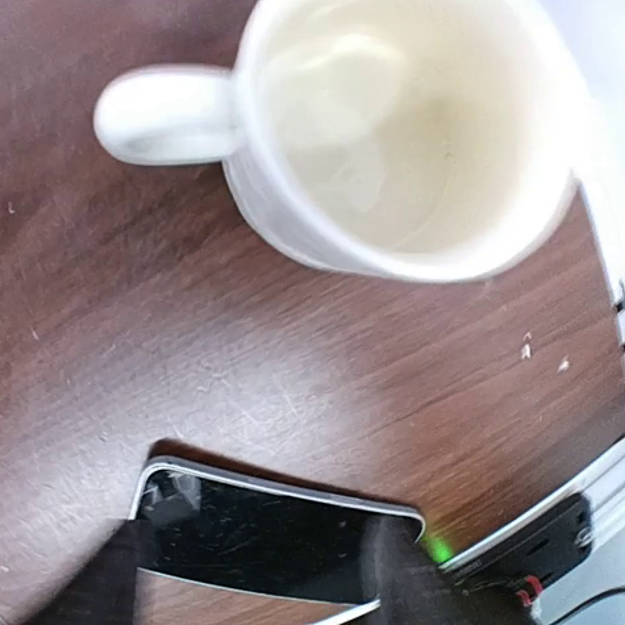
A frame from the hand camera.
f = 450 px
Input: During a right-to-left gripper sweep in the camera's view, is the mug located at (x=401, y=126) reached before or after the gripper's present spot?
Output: before
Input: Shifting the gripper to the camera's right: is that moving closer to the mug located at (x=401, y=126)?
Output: yes
